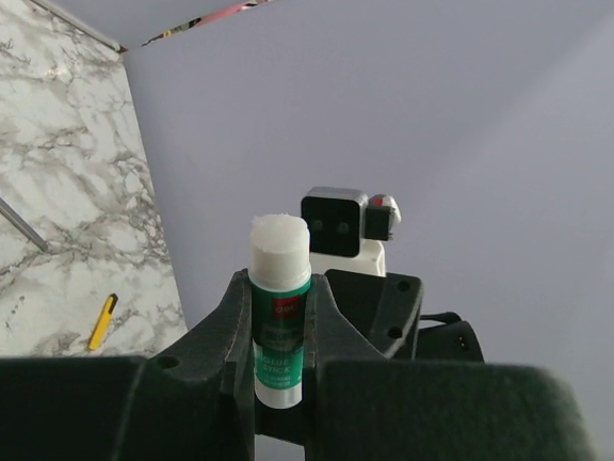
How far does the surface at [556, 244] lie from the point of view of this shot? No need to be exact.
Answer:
Approximately 761 mm.
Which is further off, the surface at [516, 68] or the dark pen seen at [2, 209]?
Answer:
The surface at [516, 68].
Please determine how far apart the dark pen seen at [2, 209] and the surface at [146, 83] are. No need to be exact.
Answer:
Approximately 495 mm.
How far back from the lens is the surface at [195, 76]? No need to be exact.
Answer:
Approximately 866 mm.
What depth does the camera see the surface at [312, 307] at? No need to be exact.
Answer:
Approximately 108 mm.
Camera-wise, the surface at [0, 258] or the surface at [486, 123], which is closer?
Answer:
The surface at [0, 258].
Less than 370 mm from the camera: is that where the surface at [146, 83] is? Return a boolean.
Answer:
False
